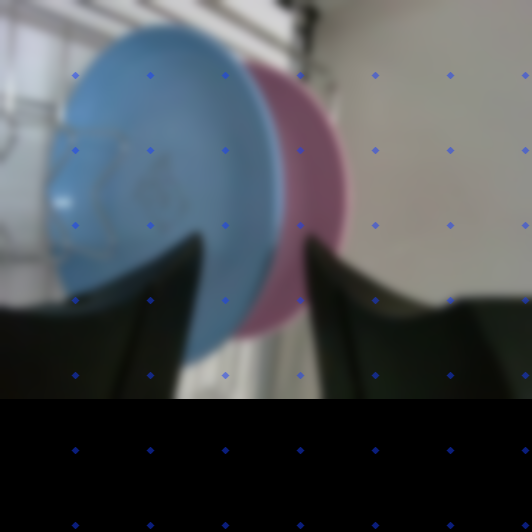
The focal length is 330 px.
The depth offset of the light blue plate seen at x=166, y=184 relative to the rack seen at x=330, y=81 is -122 millimeters.
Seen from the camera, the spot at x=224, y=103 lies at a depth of 169 millimeters.
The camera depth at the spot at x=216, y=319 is 157 millimeters.
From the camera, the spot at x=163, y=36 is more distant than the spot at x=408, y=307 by 110 millimeters.
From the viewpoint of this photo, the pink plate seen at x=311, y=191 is 208 millimeters away.
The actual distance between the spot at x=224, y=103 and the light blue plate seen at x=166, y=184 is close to 65 millimeters.
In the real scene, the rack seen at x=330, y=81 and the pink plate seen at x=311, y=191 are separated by 165 millimeters, point to point.
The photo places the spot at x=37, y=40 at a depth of 230 millimeters.
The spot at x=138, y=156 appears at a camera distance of 213 millimeters.
